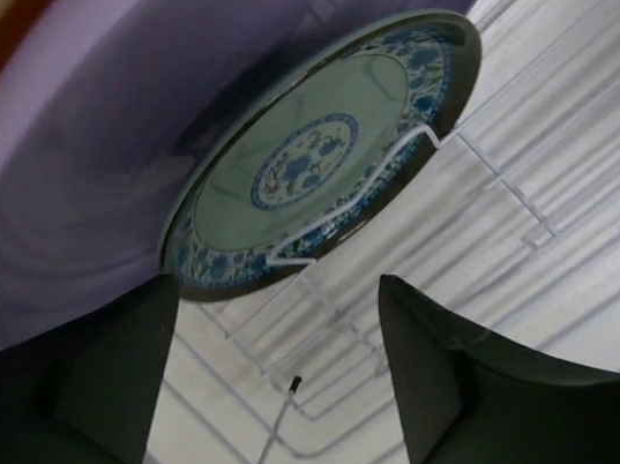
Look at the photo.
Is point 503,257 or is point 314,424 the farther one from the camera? point 314,424
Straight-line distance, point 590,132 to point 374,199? 113 mm
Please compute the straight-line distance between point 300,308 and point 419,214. 91 mm
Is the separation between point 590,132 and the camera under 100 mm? no
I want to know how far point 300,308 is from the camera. 277 mm
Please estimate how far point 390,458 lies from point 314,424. 53 mm
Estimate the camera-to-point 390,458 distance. 289 mm
